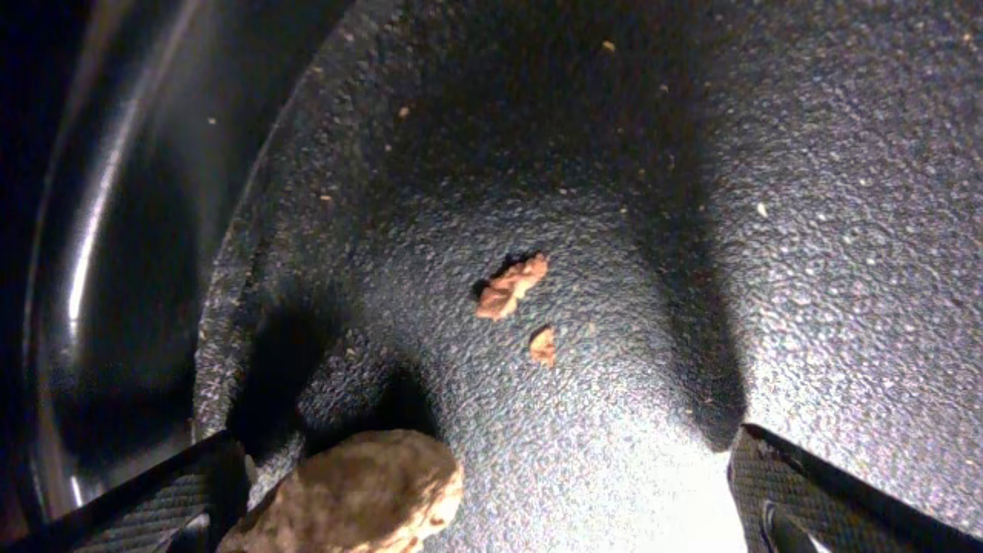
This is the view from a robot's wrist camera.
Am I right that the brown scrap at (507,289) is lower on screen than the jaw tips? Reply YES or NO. NO
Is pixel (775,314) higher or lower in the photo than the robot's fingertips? higher
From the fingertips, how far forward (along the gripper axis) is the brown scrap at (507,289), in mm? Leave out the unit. 6
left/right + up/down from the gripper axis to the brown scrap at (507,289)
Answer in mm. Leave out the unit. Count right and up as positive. (3, 32)
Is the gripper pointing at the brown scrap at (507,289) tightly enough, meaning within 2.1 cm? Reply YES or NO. NO
